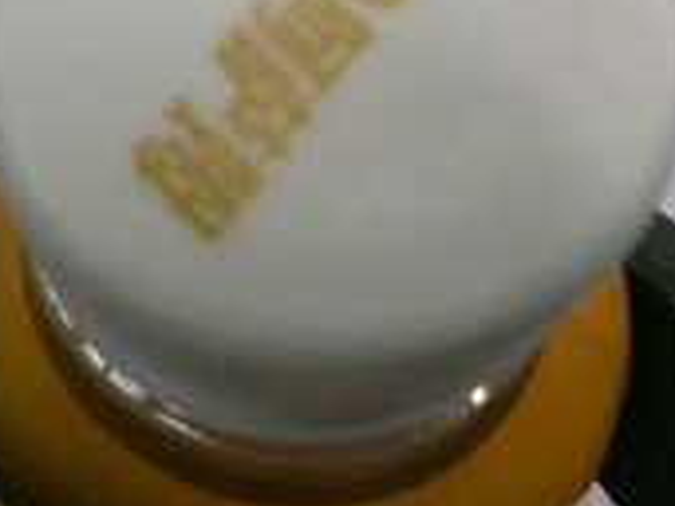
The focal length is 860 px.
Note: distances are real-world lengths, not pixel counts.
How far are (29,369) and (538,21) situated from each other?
0.05 metres

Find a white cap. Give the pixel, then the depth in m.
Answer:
[329,81], 0.047 m

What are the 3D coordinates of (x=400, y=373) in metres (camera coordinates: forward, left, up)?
(0.048, -0.003, -0.006)

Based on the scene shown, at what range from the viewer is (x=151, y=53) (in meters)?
0.05

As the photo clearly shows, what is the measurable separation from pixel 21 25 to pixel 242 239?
0.02m

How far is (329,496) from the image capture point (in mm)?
67

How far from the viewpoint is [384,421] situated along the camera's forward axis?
0.06 meters

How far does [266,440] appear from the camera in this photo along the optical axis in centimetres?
6.2

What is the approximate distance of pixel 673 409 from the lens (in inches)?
3.25

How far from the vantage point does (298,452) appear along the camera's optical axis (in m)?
0.06

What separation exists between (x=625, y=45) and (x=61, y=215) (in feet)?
0.11

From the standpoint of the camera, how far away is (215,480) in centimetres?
6.6

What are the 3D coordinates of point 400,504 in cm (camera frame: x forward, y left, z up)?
(6.9, -0.5, -1.9)

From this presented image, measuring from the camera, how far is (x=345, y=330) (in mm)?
45
